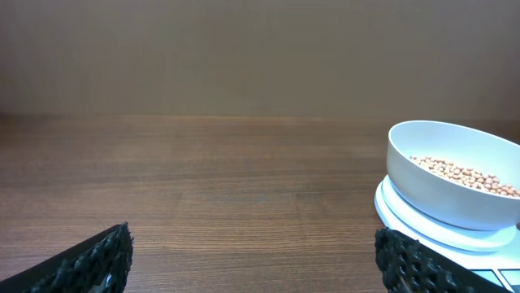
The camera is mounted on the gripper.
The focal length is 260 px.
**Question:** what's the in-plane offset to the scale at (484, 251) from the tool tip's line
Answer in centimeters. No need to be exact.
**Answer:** 23 cm to the right, 15 cm down

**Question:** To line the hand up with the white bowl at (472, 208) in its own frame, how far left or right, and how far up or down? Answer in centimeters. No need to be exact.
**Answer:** 21 cm to the right, 9 cm down

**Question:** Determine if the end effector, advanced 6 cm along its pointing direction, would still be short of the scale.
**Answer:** yep

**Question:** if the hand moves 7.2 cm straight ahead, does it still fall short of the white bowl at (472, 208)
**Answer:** yep

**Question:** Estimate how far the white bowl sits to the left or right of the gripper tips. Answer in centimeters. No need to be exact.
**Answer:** 21 cm to the right

